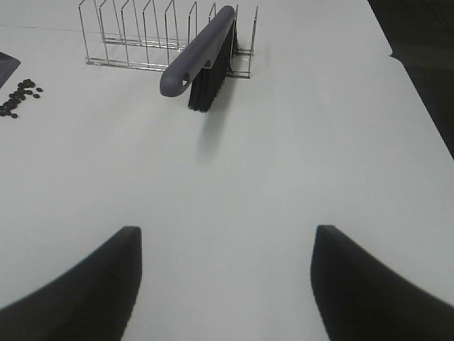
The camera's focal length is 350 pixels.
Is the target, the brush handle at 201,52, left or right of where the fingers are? Left.
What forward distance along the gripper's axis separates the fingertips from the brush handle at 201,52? 0.379 m.
